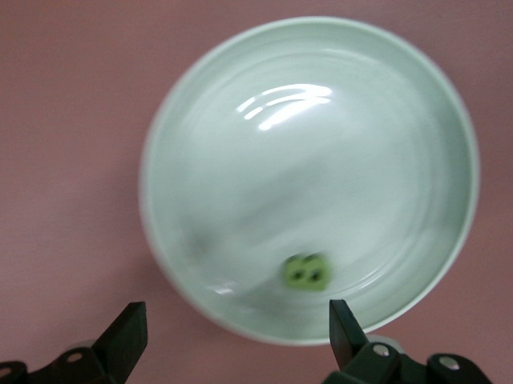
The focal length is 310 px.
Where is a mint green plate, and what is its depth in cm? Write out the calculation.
Position in the image: (314, 138)
Edge pixels: (309, 18), (309, 344)
Size in the image = 344 - 18 = 326 px
True size ~ 19.9 cm
Distance from the camera = focal length * true size / size in the image = 310 * 19.9 / 326 = 18.9 cm
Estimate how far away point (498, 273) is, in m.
0.222
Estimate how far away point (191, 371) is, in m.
0.239
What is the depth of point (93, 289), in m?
0.225
